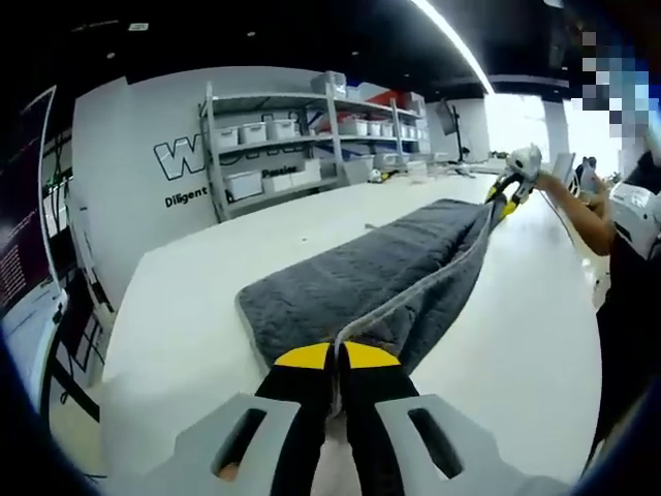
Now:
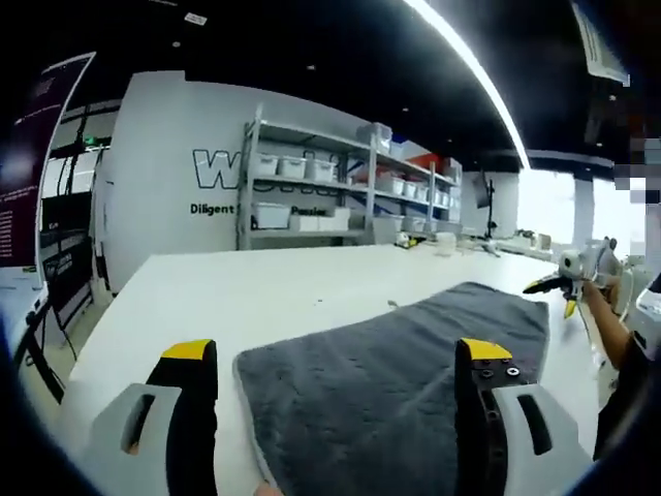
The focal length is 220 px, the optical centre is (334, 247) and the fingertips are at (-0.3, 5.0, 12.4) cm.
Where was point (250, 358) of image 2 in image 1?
[248, 291]
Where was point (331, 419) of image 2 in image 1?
[318, 317]
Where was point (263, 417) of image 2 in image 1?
[262, 330]
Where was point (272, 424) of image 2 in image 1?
[269, 332]
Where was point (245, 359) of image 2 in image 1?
[244, 293]
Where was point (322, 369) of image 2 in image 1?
[310, 284]
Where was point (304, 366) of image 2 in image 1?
[294, 285]
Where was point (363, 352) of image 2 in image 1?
[345, 266]
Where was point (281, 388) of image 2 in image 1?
[276, 304]
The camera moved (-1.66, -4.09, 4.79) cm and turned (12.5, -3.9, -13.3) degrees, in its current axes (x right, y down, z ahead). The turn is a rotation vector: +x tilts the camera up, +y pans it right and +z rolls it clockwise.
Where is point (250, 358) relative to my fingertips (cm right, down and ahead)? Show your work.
Match in image 1: (248, 291)
Lens distortion: too large to triangulate
Depth ≈ 24.4 cm
Right of the camera ≈ -11.0 cm
Down from the camera ≈ 14.4 cm
From the fingertips = (right, down, depth) − fingertips = (-11.0, 14.4, 24.4) − (-0.3, 5.0, 12.4) = (-10.7, 9.4, 12.0) cm
Is that point where the fingertips would close? no
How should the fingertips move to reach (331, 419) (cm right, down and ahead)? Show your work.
Match in image 1: (318, 317)
Lens distortion: too large to triangulate
Depth ≈ 16.5 cm
Right of the camera ≈ -0.4 cm
Down from the camera ≈ 16.6 cm
From the fingertips = (right, down, depth) − fingertips = (-0.4, 16.6, 16.5) − (-0.3, 5.0, 12.4) = (-0.1, 11.6, 4.1) cm
Is that point where the fingertips would close? no
